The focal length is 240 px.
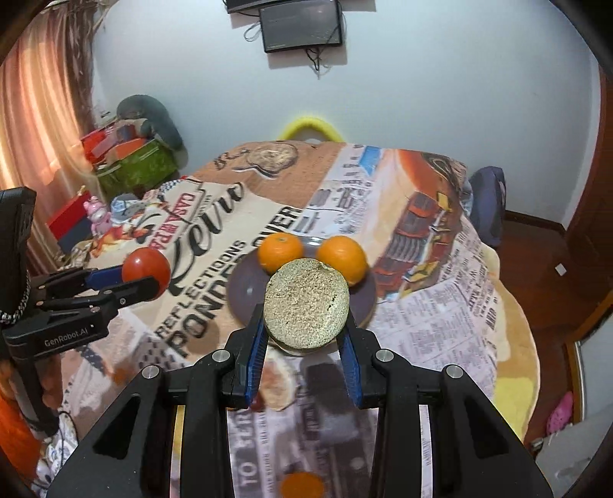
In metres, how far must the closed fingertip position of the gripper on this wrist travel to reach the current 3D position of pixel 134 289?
0.128

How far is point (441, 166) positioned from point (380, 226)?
0.895 ft

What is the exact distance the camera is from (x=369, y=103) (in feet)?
3.364

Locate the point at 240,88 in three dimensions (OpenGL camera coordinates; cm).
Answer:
(-34.1, 95.3, -109.2)

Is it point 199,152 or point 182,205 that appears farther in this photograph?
point 199,152

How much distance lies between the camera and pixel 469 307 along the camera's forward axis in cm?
25.0

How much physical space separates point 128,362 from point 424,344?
0.377 metres

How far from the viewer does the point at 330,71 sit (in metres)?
0.948

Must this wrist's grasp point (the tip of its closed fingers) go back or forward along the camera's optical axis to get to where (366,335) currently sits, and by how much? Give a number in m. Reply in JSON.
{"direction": "back", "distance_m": 0.038}

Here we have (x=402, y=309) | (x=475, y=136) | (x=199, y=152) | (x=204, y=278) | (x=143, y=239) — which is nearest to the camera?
(x=402, y=309)

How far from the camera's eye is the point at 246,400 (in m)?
0.065

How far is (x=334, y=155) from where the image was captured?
0.559 metres

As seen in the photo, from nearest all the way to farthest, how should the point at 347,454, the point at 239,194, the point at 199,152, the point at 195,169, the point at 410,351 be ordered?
the point at 347,454 < the point at 410,351 < the point at 239,194 < the point at 199,152 < the point at 195,169

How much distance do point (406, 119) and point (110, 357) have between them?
57.04 inches

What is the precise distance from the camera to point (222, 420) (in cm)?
5.5

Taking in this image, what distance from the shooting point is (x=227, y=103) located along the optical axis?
1.169 m

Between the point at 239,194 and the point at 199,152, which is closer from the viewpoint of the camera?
the point at 239,194

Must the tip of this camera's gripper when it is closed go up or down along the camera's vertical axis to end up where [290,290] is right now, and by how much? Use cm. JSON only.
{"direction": "up", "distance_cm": 2.0}

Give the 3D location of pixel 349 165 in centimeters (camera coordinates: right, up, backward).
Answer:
(11.7, 20.7, -52.1)

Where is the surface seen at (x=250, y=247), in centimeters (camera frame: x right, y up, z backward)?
(-8.2, 1.0, -39.1)

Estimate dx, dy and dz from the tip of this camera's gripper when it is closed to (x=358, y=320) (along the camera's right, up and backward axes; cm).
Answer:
(6.6, -3.9, -12.7)

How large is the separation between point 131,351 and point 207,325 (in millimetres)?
124

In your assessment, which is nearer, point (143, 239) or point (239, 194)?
point (143, 239)

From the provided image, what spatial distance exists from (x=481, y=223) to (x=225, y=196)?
1263mm

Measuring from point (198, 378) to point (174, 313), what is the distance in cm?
27.5

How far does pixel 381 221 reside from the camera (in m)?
0.384

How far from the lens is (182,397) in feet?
0.203
